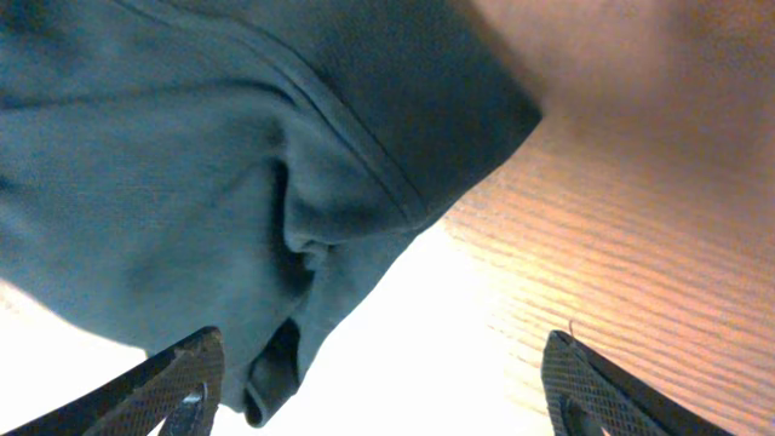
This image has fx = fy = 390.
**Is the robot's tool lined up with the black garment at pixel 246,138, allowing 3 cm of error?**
Nope

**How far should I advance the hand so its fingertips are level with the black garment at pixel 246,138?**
Around 91 mm

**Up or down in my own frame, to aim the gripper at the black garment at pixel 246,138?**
Up

